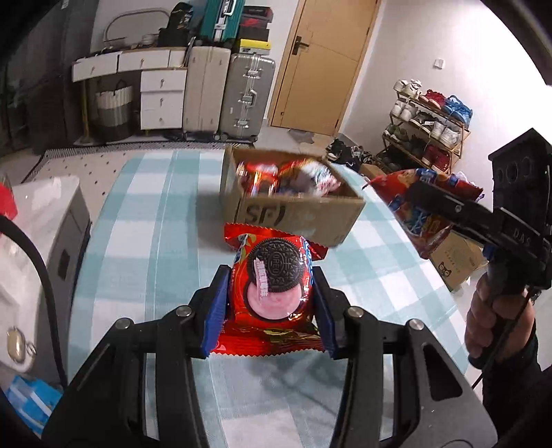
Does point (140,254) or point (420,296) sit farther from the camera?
point (420,296)

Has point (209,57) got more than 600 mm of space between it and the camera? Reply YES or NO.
YES

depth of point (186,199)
~418 mm

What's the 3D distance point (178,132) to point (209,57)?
~773 mm

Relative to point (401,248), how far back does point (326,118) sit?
~2207 mm

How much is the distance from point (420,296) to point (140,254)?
~556 mm

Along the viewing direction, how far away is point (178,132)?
~1785 mm

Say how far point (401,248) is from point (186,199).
~530 mm

